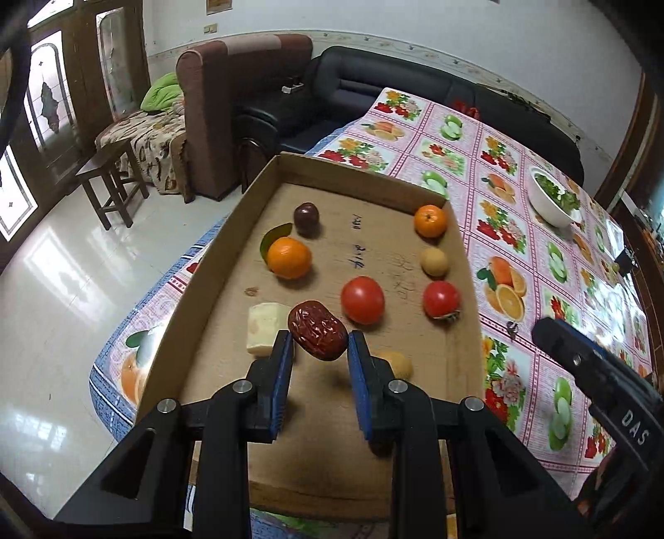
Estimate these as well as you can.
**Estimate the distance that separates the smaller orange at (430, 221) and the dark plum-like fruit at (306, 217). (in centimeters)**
I get 12.8 cm.

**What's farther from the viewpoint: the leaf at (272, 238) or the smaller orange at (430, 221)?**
The more distant is the smaller orange.

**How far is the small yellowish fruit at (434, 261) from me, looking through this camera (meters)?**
I'd estimate 0.219 m.

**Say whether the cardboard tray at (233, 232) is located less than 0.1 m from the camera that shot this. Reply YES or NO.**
NO

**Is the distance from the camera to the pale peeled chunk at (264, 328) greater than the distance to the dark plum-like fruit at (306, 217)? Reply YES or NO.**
NO

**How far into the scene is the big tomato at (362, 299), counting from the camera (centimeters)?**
17.3 cm, roughly.

